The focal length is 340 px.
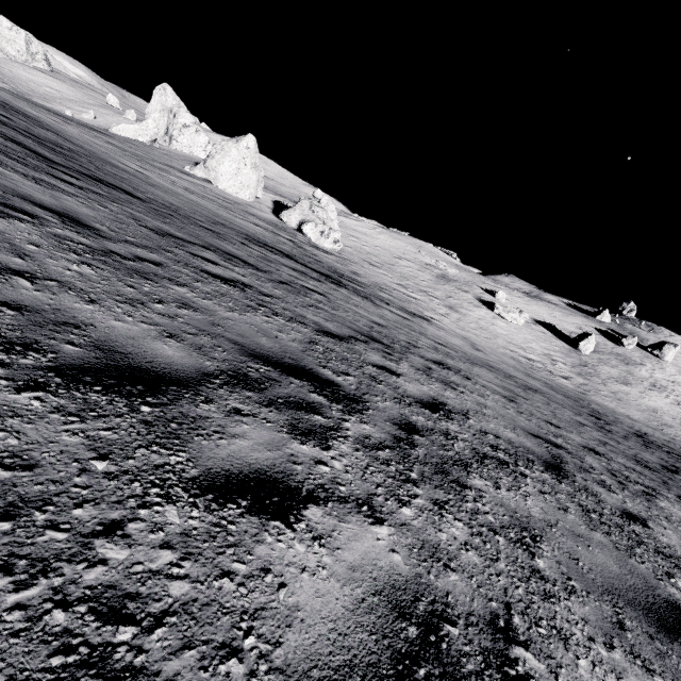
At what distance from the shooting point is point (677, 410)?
30641 mm

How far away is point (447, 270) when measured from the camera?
44500mm

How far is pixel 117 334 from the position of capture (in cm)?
264

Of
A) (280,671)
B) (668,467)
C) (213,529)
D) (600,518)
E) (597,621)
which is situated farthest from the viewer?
(668,467)

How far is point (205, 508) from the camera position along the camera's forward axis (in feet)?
5.30

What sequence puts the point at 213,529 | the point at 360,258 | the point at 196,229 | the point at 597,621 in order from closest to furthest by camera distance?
the point at 213,529, the point at 597,621, the point at 196,229, the point at 360,258

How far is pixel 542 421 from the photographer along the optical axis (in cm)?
843

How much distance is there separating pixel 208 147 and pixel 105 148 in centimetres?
3148

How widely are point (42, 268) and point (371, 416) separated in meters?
3.35

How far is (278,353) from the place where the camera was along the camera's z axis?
398 cm

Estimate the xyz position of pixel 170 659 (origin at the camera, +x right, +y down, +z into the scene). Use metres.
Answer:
(-0.53, 1.00, 1.07)

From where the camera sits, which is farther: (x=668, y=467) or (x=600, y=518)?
(x=668, y=467)

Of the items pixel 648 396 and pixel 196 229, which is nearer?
pixel 196 229

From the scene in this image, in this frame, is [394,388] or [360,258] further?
[360,258]

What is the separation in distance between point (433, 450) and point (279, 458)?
200 centimetres

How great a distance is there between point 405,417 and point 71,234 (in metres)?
4.63

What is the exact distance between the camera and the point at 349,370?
15.6ft

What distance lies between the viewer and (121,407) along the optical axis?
195 cm

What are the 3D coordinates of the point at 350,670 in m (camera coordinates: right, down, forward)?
(0.04, 1.25, 1.29)

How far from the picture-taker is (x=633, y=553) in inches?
146

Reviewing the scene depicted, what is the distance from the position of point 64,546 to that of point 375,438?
2.38m

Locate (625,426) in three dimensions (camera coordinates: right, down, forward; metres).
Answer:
(15.48, 4.66, 18.52)

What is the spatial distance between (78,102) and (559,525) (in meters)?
75.5
